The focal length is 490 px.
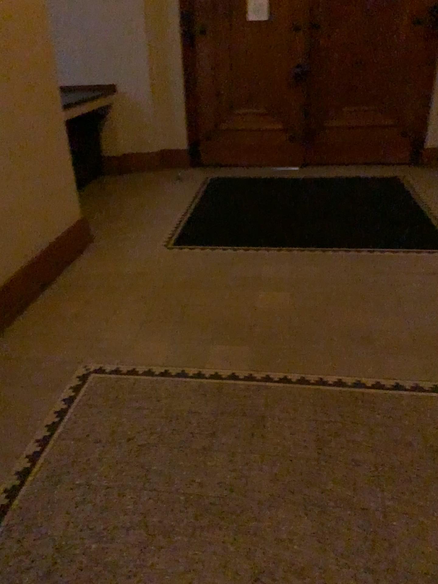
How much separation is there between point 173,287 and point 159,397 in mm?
1045

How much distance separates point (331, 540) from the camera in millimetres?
1480

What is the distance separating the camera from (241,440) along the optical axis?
1863 millimetres

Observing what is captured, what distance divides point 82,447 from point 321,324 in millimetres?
1361

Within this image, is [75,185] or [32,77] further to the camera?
[75,185]

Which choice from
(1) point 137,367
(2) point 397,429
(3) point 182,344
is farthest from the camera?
(3) point 182,344

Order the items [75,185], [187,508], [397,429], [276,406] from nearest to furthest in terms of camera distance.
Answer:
[187,508]
[397,429]
[276,406]
[75,185]

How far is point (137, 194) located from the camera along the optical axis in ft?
16.1

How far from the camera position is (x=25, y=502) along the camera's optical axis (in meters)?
1.64

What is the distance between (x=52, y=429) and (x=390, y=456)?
1298 mm

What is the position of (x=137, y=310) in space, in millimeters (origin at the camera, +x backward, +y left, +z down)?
(-2807, 467, 142)

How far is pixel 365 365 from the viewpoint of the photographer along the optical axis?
226 cm

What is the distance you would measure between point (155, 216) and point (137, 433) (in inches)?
104

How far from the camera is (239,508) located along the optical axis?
1.59 m

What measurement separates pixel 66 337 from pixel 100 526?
120 cm

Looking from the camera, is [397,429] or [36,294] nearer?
[397,429]

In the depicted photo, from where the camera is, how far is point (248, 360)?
2.33m

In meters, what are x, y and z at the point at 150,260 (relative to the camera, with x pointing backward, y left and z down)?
(-3.44, 0.48, -0.18)

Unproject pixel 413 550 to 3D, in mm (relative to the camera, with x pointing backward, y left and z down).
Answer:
(-1450, -580, 786)

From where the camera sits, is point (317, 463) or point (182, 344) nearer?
point (317, 463)

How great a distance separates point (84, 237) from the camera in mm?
3662

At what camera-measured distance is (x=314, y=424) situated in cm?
192

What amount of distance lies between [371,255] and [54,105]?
2.36m
